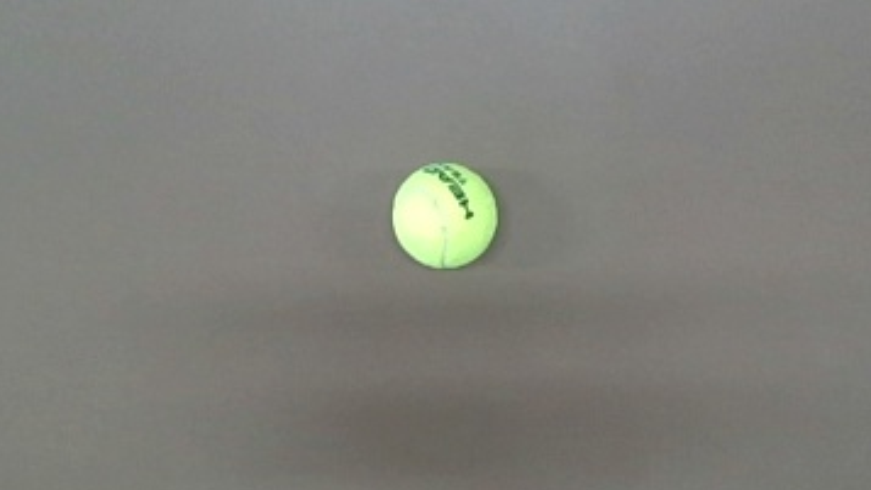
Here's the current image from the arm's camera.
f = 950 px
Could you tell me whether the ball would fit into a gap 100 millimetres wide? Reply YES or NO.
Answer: YES.
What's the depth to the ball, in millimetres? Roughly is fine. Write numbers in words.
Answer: Five hundred seventy-nine millimetres.
